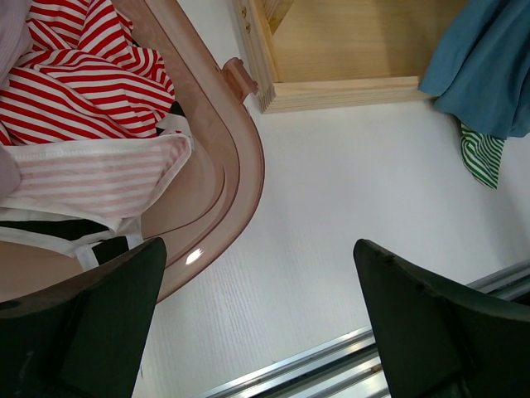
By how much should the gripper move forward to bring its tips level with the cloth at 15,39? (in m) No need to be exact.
0.16 meters
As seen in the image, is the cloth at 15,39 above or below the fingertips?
above
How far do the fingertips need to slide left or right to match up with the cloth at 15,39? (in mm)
left 183 millimeters
